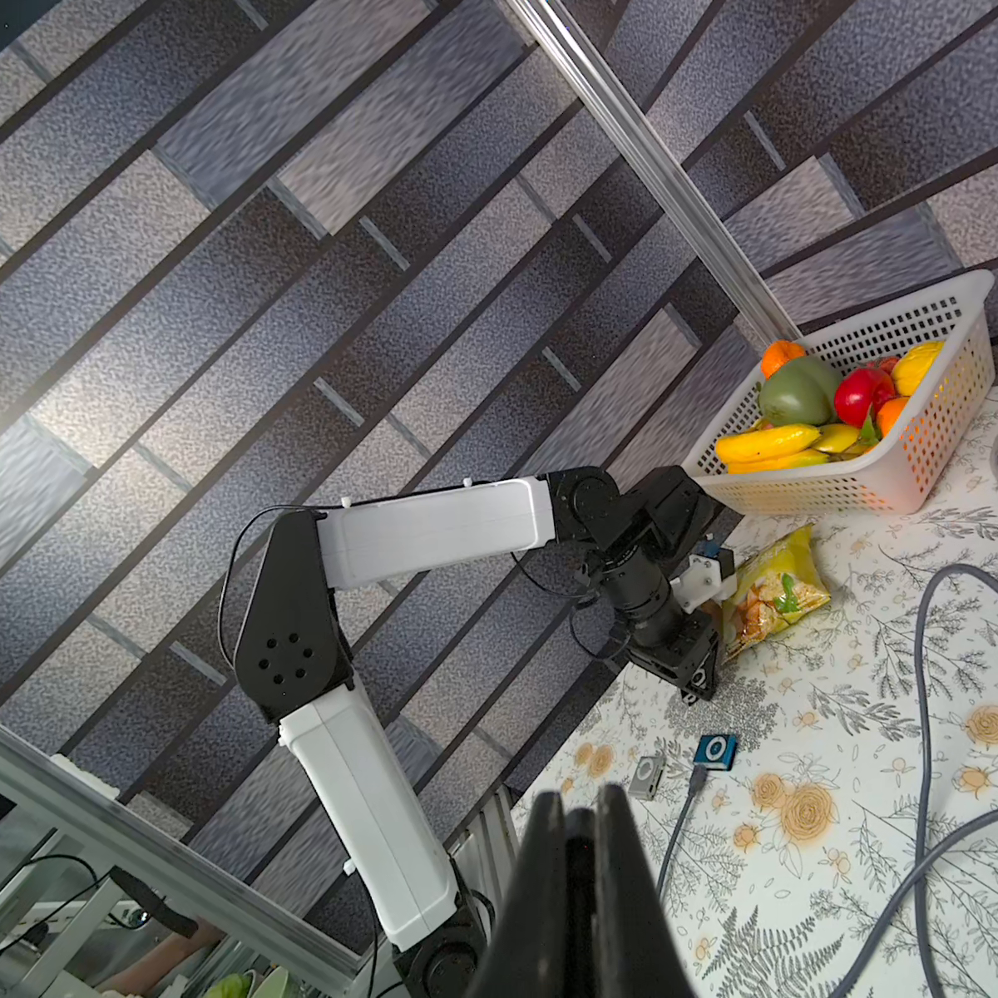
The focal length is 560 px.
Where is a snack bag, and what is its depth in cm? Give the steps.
Position in the image: (778, 580)
Edge pixels: (749, 559), (787, 626)
Size in pixels = √((787 − 749)² + (626 − 559)²) = 77 px
Real size ≈ 8.3 cm
Distance = focal length × real size ÷ size in pixels = 560 × 8.3 ÷ 77 = 60.4 cm
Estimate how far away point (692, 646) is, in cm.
53.2
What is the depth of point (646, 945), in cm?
6.4
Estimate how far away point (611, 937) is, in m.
0.07
